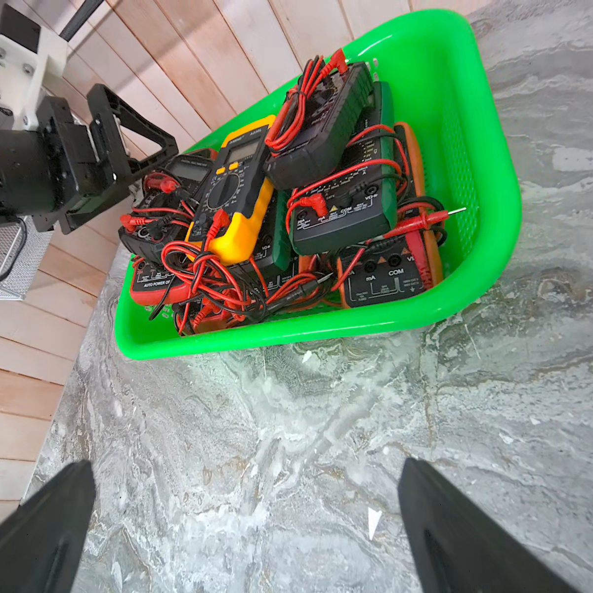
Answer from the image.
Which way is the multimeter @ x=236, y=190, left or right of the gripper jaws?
left
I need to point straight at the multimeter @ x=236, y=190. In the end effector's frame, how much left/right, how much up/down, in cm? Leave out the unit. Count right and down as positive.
-1.3, -3.3
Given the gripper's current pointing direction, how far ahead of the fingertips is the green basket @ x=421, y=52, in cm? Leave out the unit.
27.7
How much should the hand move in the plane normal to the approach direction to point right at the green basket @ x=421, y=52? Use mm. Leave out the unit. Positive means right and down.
+145, -133
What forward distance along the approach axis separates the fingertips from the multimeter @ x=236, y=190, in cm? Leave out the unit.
23.4
